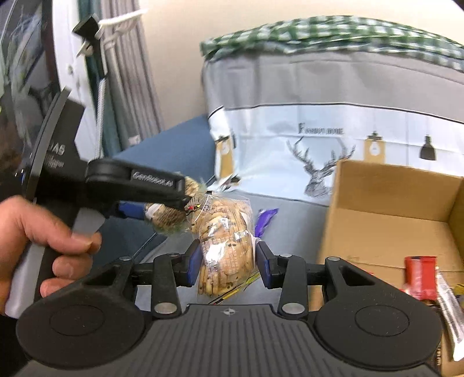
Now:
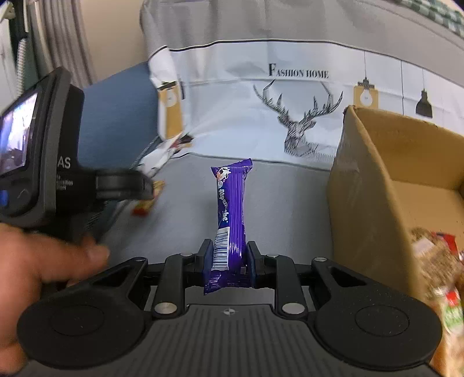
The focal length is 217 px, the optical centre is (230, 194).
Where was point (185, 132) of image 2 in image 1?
[234, 174]
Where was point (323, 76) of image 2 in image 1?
[340, 133]
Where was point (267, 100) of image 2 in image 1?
[297, 153]
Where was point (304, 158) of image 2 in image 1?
[317, 198]
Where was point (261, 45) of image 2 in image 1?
[293, 108]
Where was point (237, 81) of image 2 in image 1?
[275, 136]
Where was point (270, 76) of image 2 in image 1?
[300, 133]
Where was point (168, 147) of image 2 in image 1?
[221, 184]
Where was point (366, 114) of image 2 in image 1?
[350, 164]
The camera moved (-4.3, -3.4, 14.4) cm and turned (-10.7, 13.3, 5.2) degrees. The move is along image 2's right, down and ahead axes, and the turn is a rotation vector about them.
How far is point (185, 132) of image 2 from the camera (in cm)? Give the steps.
In image 1: (234, 174)
Lens distortion: small
With the camera's turn undone = (234, 174) rotated by (10.7, -13.3, -5.2) degrees = (178, 133)
Parallax in x = 178 - 185 = -7 px, too small to triangulate
Depth by eye ≈ 45.7 cm
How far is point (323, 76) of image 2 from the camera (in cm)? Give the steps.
In image 1: (340, 133)
Lens distortion: too large to triangulate
Depth by eye ≈ 37.3 cm
